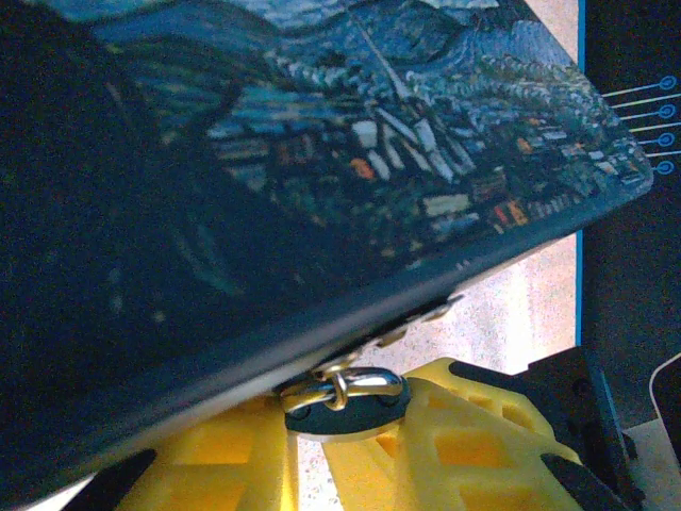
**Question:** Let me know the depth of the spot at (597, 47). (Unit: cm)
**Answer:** I'd estimate 59.2 centimetres.

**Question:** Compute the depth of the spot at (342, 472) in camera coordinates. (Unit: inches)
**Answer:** 4.4 inches, roughly.

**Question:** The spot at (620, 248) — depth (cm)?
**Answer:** 58.5 centimetres.

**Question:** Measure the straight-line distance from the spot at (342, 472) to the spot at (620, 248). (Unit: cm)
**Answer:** Roughly 62.2 centimetres.

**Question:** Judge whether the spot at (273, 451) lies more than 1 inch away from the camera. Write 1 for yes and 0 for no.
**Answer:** 1

